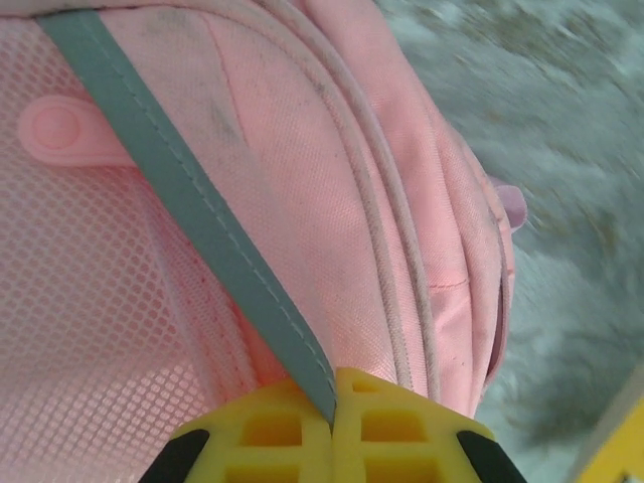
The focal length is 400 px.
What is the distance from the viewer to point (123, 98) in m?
0.07

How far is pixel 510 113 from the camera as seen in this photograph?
24.4 centimetres

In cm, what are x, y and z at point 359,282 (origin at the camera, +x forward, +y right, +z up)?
(10.6, 0.9, -1.1)

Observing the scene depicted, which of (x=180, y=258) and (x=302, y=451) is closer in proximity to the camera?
(x=302, y=451)

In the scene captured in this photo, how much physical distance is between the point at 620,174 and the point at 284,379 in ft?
0.96

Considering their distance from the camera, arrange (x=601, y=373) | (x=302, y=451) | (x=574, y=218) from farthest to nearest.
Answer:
(x=601, y=373) → (x=574, y=218) → (x=302, y=451)

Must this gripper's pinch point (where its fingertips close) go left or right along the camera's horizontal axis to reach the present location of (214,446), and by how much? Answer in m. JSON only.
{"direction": "left", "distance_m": 0.018}

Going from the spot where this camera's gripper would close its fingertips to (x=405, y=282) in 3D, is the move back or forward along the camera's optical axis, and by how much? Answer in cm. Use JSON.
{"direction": "forward", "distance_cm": 2.5}

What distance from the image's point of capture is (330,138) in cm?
10.7

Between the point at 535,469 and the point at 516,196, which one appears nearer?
the point at 516,196

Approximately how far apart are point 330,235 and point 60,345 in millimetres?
66

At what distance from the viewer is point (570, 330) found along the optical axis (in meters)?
0.28

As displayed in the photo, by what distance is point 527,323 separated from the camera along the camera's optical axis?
10.64 inches

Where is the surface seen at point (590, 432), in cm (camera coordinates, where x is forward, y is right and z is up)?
(29.9, 20.2, -14.6)

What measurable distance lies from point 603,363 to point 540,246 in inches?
4.43

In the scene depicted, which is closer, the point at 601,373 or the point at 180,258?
the point at 180,258

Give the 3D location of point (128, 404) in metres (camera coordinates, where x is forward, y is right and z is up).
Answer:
(0.087, -0.044, -0.036)

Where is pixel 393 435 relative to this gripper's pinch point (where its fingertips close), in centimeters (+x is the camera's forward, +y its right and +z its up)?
(-2.2, 1.1, 0.0)

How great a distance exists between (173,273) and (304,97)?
0.185 ft

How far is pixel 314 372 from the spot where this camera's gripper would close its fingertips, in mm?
25

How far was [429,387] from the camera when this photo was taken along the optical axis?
0.12 meters

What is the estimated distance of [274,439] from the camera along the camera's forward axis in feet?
0.23

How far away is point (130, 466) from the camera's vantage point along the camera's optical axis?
0.288 feet

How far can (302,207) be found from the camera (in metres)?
0.10

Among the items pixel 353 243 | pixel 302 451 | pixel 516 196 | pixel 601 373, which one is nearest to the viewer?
pixel 302 451

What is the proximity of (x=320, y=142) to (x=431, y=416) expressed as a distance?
0.07 meters
